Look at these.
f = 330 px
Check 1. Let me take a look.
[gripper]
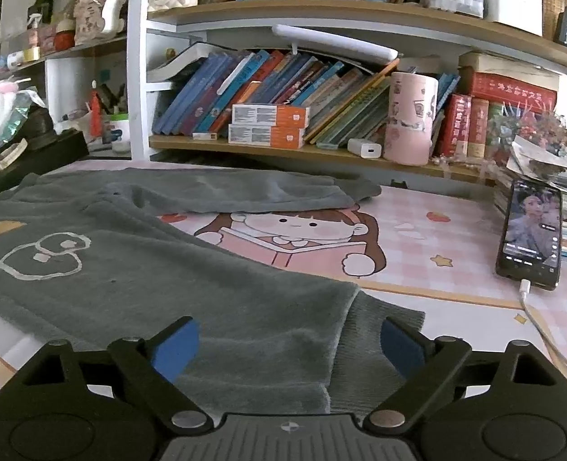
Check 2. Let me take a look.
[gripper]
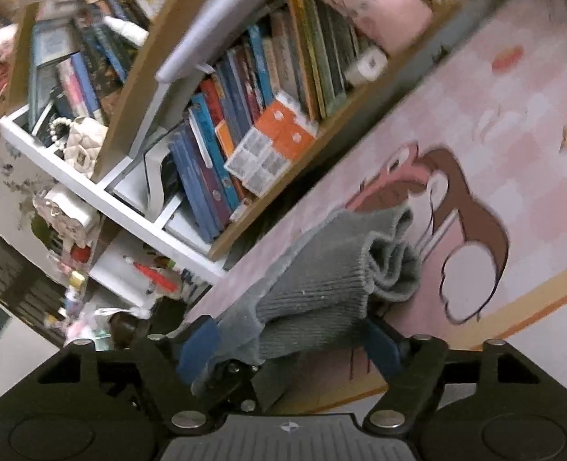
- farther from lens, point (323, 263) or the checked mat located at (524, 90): checked mat located at (524, 90)
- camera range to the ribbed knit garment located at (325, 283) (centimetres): 13.3
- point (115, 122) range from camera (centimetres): 50.5
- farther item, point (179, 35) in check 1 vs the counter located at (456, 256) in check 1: point (179, 35) in check 1
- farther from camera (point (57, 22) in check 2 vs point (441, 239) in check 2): point (57, 22) in check 2
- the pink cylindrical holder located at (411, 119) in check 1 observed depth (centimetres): 53.0
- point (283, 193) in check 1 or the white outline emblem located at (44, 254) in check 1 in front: white outline emblem located at (44, 254) in check 1
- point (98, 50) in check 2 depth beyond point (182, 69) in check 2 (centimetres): 8.3
